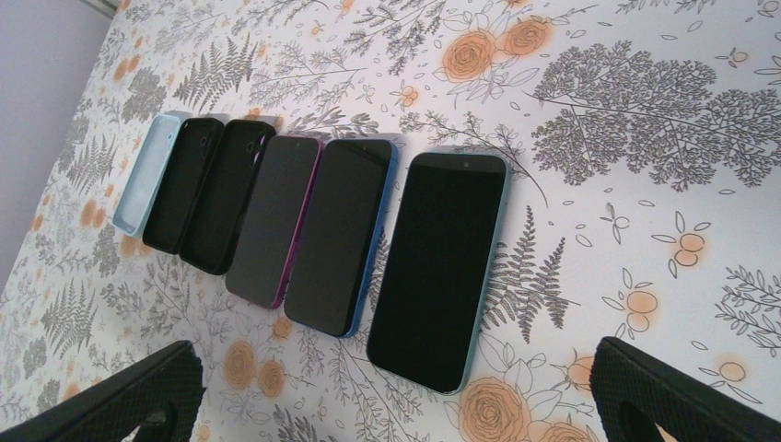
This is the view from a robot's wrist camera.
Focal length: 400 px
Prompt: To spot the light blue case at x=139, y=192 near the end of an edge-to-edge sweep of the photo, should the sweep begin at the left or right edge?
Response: Right.

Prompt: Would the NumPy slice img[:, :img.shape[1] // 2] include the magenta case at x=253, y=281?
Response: Yes.

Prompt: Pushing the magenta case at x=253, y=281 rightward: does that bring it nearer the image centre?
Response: Yes.

